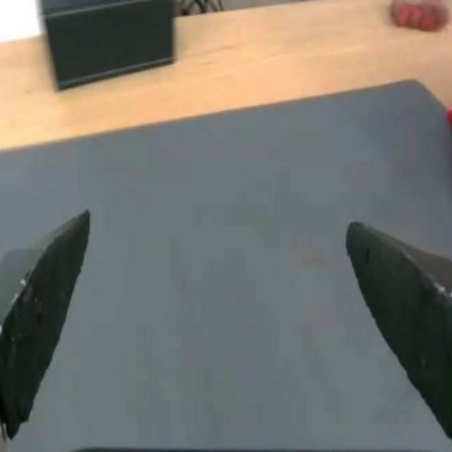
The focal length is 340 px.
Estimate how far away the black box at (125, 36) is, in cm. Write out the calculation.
Real span ≈ 19.2 cm
Opposite edges: (47, 36), (173, 36)
Span in the image = 173 - 47 = 126 px
Depth = focal length · real span / span in the image = 340 · 19.2 / 126 = 51.8 cm
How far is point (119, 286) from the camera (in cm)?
35.4
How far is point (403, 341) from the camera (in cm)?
9.9
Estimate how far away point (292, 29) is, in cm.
62.5
